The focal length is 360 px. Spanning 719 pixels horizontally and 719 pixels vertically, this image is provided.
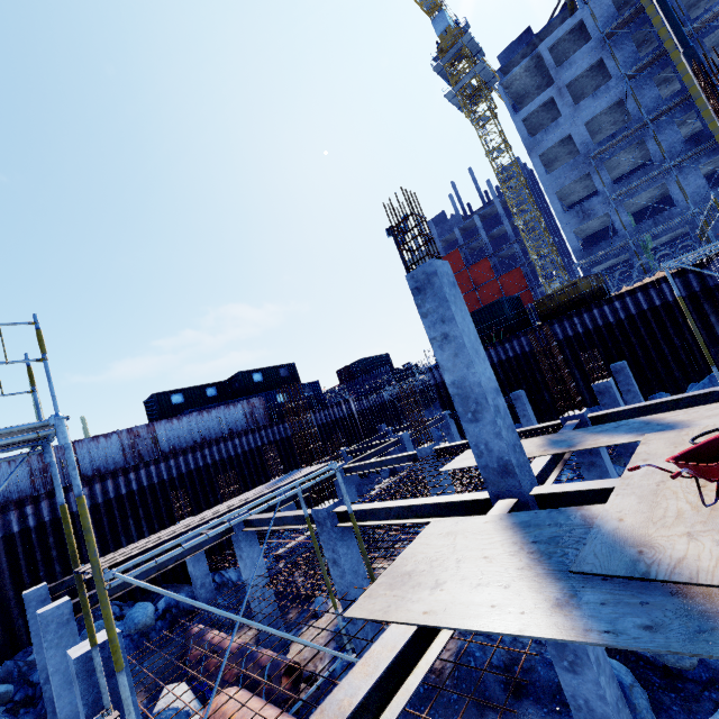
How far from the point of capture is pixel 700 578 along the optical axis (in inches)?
108

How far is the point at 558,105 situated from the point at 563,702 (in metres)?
41.5

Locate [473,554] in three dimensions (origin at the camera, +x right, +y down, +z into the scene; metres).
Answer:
(1.40, 2.39, 4.41)

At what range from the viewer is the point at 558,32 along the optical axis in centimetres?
3178

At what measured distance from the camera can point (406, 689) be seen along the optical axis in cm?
325

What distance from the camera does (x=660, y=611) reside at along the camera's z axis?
8.68ft

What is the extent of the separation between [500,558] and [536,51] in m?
44.8

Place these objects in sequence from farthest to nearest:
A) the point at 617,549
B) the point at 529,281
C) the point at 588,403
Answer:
the point at 529,281 → the point at 588,403 → the point at 617,549

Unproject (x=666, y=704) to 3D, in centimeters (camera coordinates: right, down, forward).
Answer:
(525, 590, 614)

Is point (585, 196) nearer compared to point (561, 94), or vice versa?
point (561, 94)

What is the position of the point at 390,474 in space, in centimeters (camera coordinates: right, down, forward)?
(251, 935, 2919)

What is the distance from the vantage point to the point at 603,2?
29.6 meters

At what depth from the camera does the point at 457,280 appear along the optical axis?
63969 millimetres

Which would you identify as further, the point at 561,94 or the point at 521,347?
the point at 561,94

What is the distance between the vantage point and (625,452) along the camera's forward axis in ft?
42.8

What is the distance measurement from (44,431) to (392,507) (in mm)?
6007

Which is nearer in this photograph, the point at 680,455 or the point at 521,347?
the point at 680,455

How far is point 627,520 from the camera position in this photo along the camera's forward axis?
3.85 m

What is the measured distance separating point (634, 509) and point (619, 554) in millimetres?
949

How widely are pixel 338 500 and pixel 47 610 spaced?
731cm

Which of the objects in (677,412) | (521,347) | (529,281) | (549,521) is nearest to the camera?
(549,521)

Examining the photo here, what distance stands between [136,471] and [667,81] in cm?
4951

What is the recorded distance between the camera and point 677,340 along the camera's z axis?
682 inches
